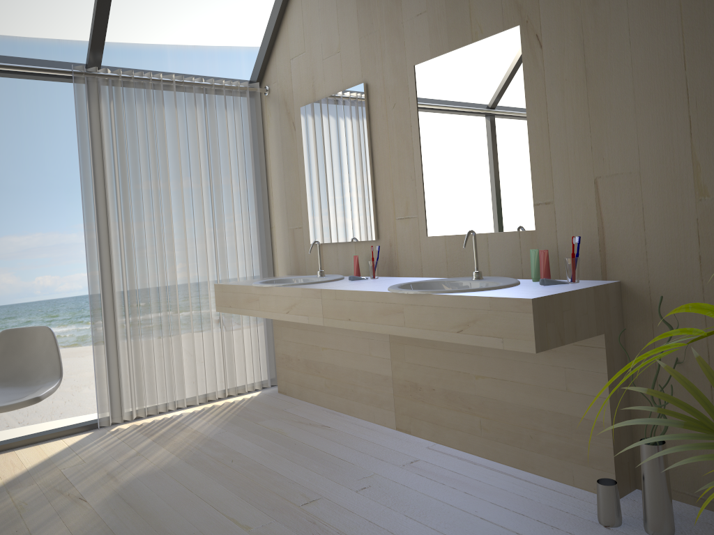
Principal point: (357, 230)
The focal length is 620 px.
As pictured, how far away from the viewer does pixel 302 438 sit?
3150 millimetres

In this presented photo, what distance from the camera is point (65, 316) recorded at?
1274 centimetres

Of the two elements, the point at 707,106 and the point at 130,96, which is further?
the point at 130,96

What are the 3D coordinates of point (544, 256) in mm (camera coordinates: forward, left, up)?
(2378, -724, -98)

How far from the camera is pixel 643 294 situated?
222 cm

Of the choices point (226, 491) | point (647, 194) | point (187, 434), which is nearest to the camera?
point (647, 194)

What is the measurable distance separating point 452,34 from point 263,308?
1.72 meters

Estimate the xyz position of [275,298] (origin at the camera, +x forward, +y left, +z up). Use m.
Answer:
(3.28, 0.44, -0.36)

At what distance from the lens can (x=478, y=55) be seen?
2.77m

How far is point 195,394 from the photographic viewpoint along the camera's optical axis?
3.84 metres

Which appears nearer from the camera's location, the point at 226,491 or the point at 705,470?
the point at 705,470

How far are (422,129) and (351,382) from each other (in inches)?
56.8

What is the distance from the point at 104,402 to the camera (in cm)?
352

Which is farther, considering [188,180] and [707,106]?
[188,180]

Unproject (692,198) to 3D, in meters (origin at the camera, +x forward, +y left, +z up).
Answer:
(2.07, -1.13, 0.11)

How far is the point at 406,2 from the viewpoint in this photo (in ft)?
10.2

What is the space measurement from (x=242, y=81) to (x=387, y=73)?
144 cm

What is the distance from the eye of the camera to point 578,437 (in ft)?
7.60

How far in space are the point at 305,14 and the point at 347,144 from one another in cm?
95

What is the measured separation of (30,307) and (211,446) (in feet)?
36.1

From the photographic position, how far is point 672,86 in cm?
210

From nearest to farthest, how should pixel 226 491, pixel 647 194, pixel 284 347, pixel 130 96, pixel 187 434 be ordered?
pixel 647 194, pixel 226 491, pixel 187 434, pixel 130 96, pixel 284 347

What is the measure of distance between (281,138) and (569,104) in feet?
7.24
